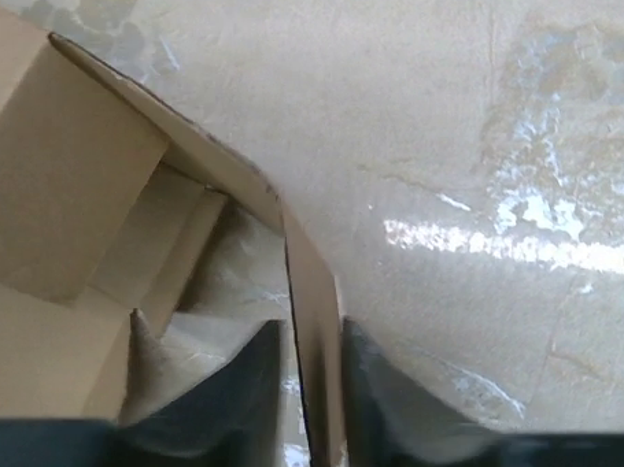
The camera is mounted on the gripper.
Prompt: How far away does the point at (538, 69) sit from the point where this was shot, in inches? Digits only.
Response: 7.8

Prompt: Depth of the point at (274, 143) from the viewer, in inches? Digits only.
Response: 8.6

Prompt: Camera-to-point at (346, 314) range, in inches? Digits only.
Response: 7.9

Prompt: Need depth of the point at (265, 296) from the camera. Use inches. Digits only.
Response: 8.2

Prompt: does the point at (417, 144) exceed 3 inches in distance from the camera
True or false?
Response: True.

Prompt: how far the point at (346, 314) from the point at (417, 144)
Use inches. Digits only.
Response: 2.7

